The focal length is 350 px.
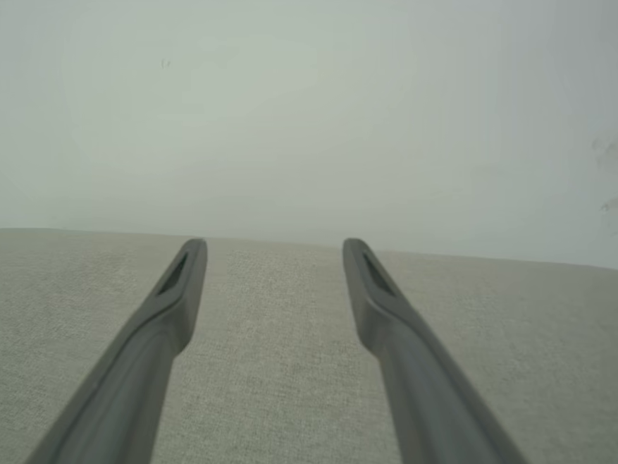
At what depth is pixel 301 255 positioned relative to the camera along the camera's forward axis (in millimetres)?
451

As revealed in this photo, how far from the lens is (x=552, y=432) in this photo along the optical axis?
0.775ft

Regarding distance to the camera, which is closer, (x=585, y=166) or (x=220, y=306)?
(x=220, y=306)

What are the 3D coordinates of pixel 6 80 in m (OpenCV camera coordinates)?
(-0.644, -0.325, 0.644)

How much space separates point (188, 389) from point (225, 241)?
0.889 feet

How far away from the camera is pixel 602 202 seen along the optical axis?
586 mm

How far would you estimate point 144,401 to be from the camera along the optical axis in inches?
2.47

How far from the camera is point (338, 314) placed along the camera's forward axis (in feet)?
1.09

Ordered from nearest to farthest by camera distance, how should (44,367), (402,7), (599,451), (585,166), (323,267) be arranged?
(599,451), (44,367), (323,267), (402,7), (585,166)

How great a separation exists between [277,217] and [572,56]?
1.699ft

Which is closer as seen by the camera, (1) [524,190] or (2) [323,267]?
(2) [323,267]

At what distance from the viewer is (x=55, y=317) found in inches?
12.33

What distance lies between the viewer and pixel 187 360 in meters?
0.27

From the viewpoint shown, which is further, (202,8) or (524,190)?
(524,190)

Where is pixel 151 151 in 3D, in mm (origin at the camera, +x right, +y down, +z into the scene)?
(-321, -165, 662)

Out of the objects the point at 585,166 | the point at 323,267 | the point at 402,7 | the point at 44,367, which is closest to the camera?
the point at 44,367

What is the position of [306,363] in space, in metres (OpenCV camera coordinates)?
(-0.002, 0.105, 0.276)

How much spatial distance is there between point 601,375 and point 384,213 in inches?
15.93

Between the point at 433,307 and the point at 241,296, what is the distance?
7.54 inches

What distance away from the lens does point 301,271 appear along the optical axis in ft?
1.33

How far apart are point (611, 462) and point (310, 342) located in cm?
20.6

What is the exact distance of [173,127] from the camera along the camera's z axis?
25.01 inches

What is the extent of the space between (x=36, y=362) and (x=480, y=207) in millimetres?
651
